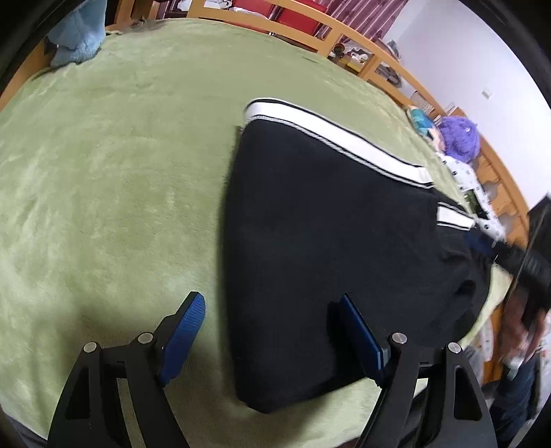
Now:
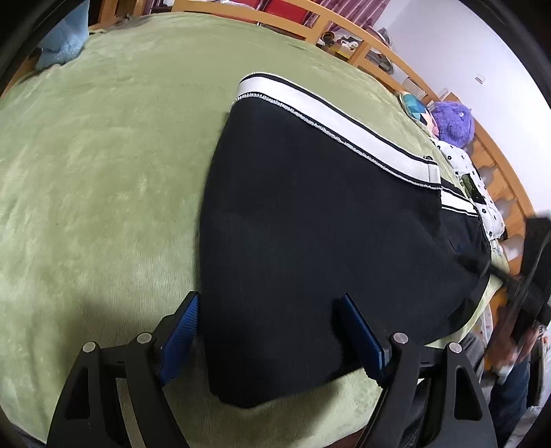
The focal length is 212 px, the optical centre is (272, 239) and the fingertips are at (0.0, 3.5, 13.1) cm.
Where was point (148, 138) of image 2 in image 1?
[175, 149]
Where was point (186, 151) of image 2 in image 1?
[212, 165]
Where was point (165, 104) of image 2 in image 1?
[190, 115]
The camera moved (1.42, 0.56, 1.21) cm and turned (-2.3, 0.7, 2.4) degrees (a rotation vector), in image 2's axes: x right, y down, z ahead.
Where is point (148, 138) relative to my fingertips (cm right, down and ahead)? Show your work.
In image 1: (175, 149)
Lens distortion: too large to triangulate
Depth: about 14.2 cm
Right of the camera: about -10.4 cm
Down from the camera: about -8.6 cm
Offset = (right, down, depth) - fingertips = (-10.4, -8.6, 14.2) - (0.0, 3.5, 13.1) = (-10.4, -12.1, 1.1) cm
Would closing now pinch that exact spot? no
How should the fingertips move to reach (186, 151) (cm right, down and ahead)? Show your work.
In image 1: (212, 165)
Lens distortion: too large to triangulate
Depth: about 15.0 cm
Right of the camera: about -6.9 cm
Down from the camera: about -7.0 cm
Offset = (right, down, depth) - fingertips = (-6.9, -7.0, 15.0) - (0.0, 3.5, 13.1) = (-6.9, -10.5, 1.9) cm
Would closing now pinch that exact spot? no
